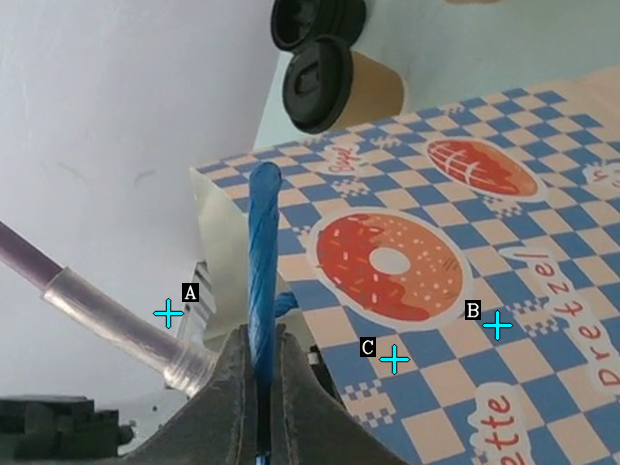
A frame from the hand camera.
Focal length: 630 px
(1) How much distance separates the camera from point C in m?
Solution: 0.173 metres.
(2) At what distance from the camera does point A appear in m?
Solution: 0.946 metres.
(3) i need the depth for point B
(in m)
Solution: 0.188 metres.
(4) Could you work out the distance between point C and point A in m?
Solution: 0.816 metres.
